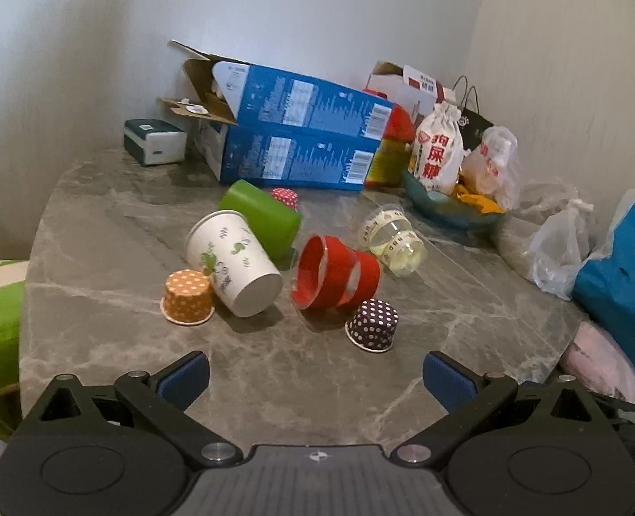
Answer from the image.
Say the depth of point [546, 211]. [centimeters] Just the number. 61.0
What's the depth to the small green-white box at [155, 141] (centimeters)? Just the number. If it isn't there, say n/a. 51.4
How far away does point [91, 40] sit from the point where this was shot (centimeters)? Just the number. 42.8
Locate a red cup and estimate the distance from the camera (centimeters). If it isn't there, say n/a. [335, 274], 28.6 centimeters
